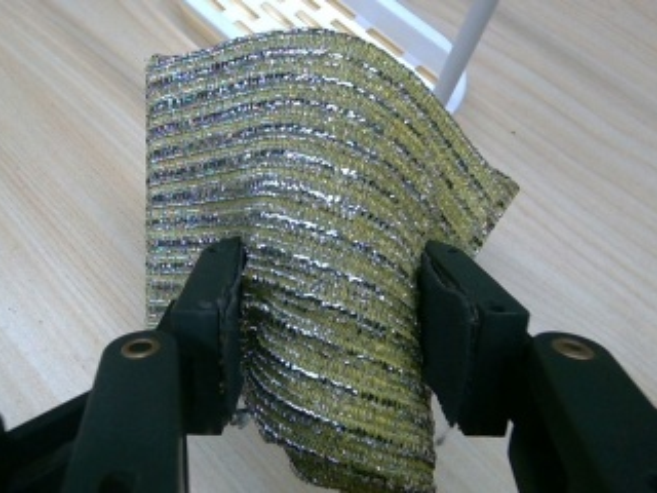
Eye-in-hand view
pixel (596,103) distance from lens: 23 cm.
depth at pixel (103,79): 22 cm.
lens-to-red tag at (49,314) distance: Red tag not found.
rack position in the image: (428,40)
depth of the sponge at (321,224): 9 cm.
